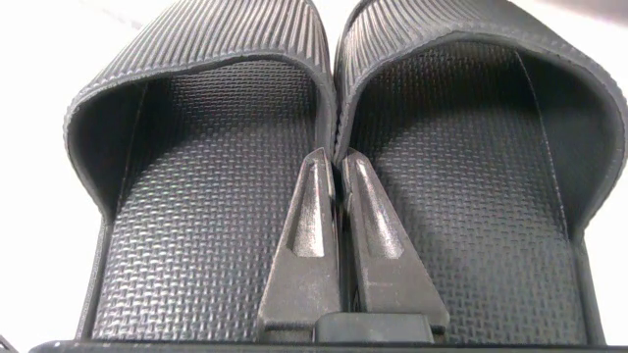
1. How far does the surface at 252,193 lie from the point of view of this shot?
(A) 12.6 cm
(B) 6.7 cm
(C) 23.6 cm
(A) 12.6 cm
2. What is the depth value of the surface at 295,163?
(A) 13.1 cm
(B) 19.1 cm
(A) 13.1 cm
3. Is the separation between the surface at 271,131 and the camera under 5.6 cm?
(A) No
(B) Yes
(A) No
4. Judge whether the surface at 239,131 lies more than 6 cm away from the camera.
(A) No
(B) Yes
(B) Yes
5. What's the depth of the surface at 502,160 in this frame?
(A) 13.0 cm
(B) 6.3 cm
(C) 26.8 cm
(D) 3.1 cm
(A) 13.0 cm
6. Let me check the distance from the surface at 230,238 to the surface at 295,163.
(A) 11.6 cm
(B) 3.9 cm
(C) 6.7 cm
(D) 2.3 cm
(B) 3.9 cm
